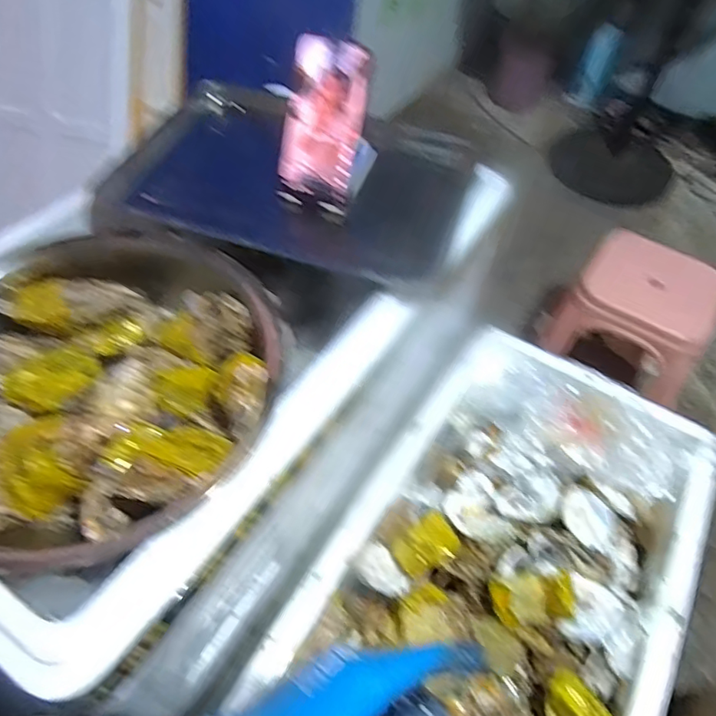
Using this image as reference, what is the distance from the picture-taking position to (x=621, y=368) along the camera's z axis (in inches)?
45.83

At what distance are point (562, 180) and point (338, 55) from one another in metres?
1.260

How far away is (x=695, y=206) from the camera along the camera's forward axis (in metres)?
1.602

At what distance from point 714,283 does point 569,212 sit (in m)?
0.605

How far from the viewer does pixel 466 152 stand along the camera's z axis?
0.692m

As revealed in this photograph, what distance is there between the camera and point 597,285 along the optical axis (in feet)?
3.609

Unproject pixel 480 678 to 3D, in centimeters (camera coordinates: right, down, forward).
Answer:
(13.1, 34.2, 58.1)

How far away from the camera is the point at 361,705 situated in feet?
1.057

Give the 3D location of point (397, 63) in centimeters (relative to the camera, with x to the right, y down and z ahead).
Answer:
(12.4, -91.7, 169.6)

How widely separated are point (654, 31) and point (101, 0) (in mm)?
1429

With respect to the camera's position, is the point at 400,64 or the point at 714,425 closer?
the point at 714,425

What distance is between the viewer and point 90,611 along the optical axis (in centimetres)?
35.3

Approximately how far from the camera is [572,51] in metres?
1.697

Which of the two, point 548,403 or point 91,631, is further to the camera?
point 548,403

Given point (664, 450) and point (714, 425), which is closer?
point (664, 450)

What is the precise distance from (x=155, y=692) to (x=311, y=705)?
224mm

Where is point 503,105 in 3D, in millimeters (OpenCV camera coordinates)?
(487, -848, 1832)

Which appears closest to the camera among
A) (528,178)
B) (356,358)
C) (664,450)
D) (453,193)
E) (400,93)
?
(356,358)

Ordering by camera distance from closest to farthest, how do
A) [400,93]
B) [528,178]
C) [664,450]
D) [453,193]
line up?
[453,193]
[664,450]
[528,178]
[400,93]

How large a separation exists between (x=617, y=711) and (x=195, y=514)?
522 mm

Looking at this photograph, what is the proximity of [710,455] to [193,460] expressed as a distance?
0.745m

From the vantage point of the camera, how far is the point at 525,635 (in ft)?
1.943

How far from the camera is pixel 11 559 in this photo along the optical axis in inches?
14.16
